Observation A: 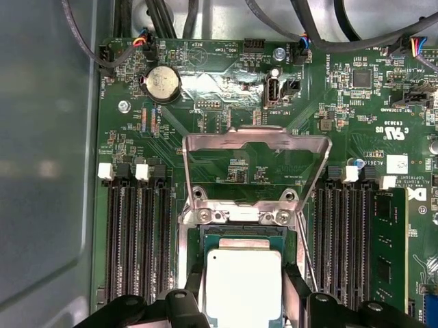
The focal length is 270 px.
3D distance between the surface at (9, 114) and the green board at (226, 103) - 11 centimetres
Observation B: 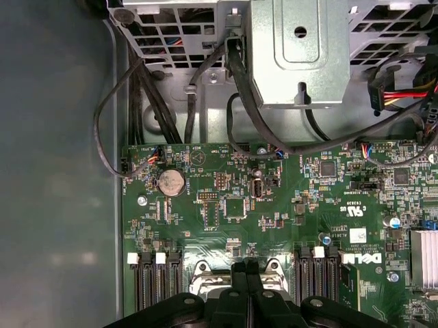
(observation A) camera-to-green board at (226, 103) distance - 17 centimetres
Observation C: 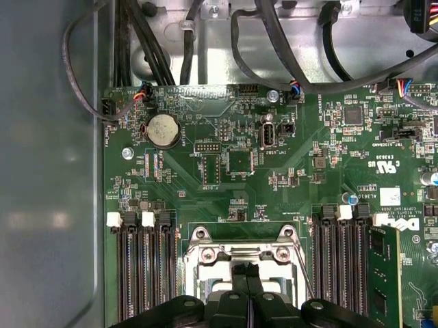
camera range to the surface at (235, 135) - 17 centimetres
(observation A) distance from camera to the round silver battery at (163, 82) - 16 centimetres
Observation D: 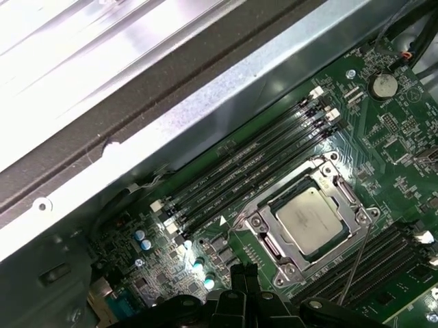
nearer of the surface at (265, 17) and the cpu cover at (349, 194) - the surface at (265, 17)
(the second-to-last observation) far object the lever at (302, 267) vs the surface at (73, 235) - the lever at (302, 267)
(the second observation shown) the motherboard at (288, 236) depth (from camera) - 21 centimetres
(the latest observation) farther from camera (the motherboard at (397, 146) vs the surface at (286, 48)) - the motherboard at (397, 146)
